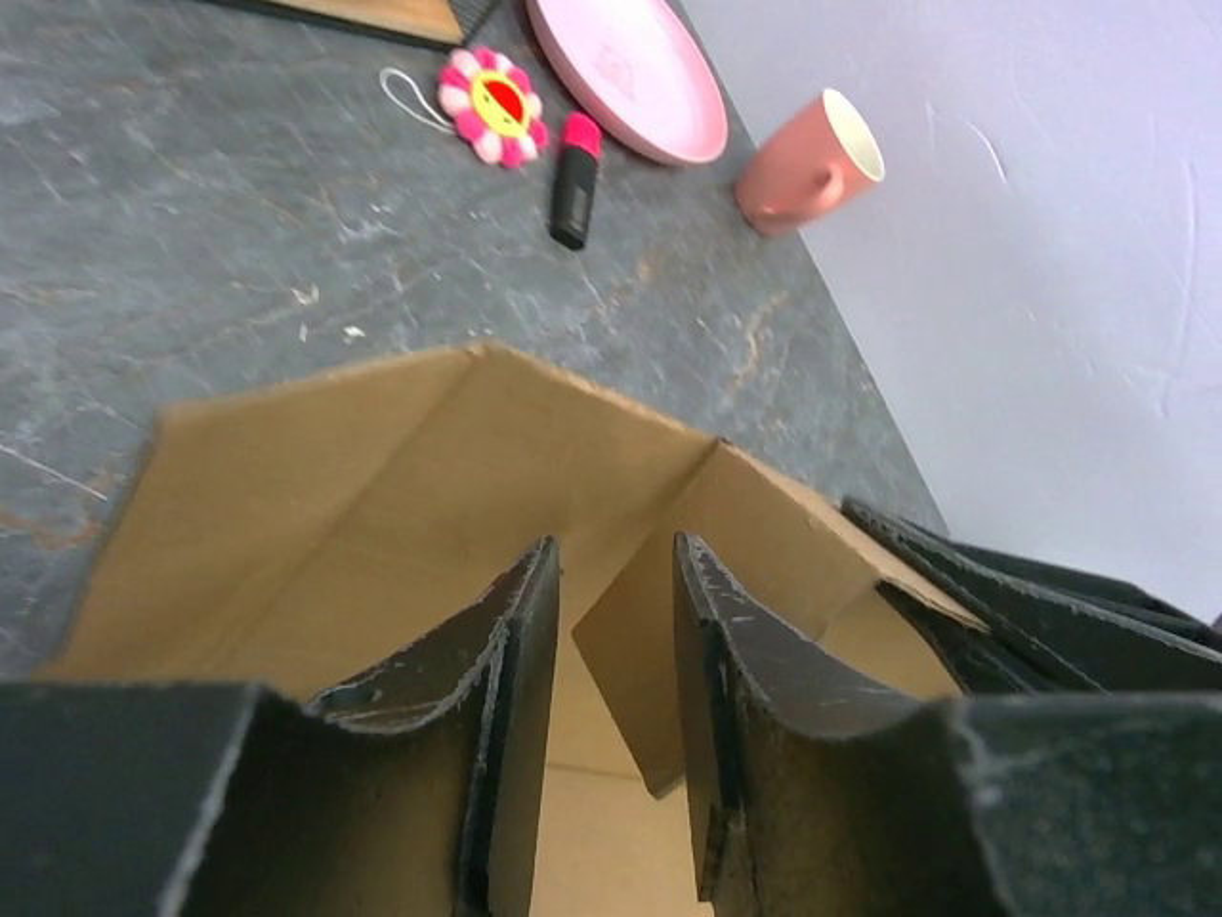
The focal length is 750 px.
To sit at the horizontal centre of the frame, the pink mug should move left.
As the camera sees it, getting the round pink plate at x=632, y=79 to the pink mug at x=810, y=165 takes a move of 5.4 inches right, 2.7 inches down and 0.2 inches back.
